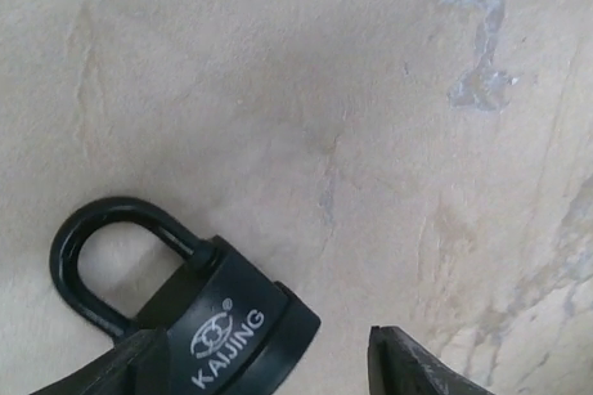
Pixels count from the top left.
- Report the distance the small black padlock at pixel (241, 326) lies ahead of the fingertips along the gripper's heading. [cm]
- Still 2.1 centimetres.
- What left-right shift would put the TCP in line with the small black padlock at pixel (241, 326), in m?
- 0.012 metres left or so.
